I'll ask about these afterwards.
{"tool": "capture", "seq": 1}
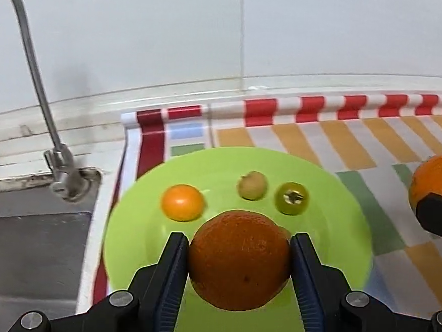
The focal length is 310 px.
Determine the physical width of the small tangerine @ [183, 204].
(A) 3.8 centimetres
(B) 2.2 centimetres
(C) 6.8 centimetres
(A) 3.8 centimetres
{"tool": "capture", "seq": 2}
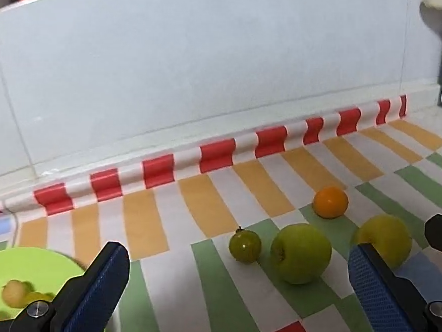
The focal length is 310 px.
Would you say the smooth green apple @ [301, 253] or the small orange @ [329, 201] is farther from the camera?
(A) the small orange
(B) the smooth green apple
(A) the small orange
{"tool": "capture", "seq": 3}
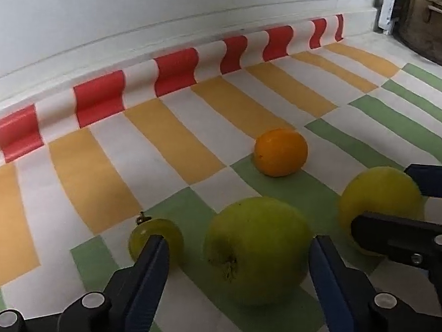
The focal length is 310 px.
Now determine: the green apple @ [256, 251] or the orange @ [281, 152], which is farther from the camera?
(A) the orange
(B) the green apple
(A) the orange
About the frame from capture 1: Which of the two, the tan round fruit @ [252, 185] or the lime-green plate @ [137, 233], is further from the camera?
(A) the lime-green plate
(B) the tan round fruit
(B) the tan round fruit
